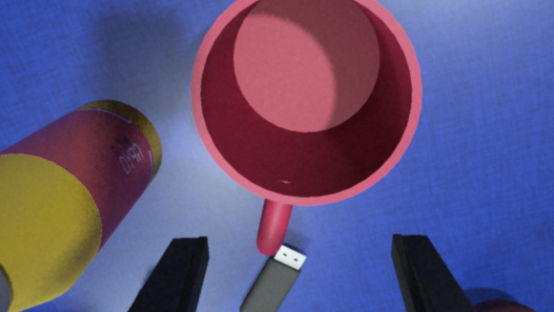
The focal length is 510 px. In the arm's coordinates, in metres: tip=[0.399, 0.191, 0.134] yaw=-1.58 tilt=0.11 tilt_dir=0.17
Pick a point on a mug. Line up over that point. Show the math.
Mug: at (305, 99)
Where the gripper would land: (303, 125)
Offset right in the picture ≈ 0.001 m
Offset up in the picture ≈ 0.013 m
Picture right, in the arm's axes = (cos(yaw), sin(yaw)) = (cos(-1.58), sin(-1.58)) = (-0.009, -1.000)
Picture up, in the arm's axes = (-sin(yaw), cos(yaw)) = (1.000, -0.009)
Move = offset right × picture right + offset up × picture up = 0.001 × (-0.009, -1.000) + 0.013 × (1.000, -0.009) = (0.013, -0.001) m
New position = tip + move = (0.399, 0.191) + (0.013, -0.001) = (0.412, 0.190) m
Distance to move = √(0.013² + (-0.001)²) = 0.013 m
Lined up before moving (within 0.02 m)? 0.013 < 0.02, so yes
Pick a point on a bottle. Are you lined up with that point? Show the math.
Bottle: at (69, 197)
Where the gripper would land: (303, 125)
Offset right in the picture ≈ -0.073 m
Offset up in the picture ≈ 0.001 m
Picture right, in the arm's axes = (cos(yaw), sin(yaw)) = (cos(-1.58), sin(-1.58)) = (-0.009, -1.000)
Picture up, in the arm's axes = (-sin(yaw), cos(yaw)) = (1.000, -0.009)
Move = offset right × picture right + offset up × picture up = -0.073 × (-0.009, -1.000) + 0.001 × (1.000, -0.009) = (0.002, 0.073) m
New position = tip + move = (0.399, 0.191) + (0.002, 0.073) = (0.401, 0.264) m
Distance to move = √(0.002² + 0.073²) = 0.073 m
Lined up (within 0.02 m)? 0.073 ≥ 0.02, so no
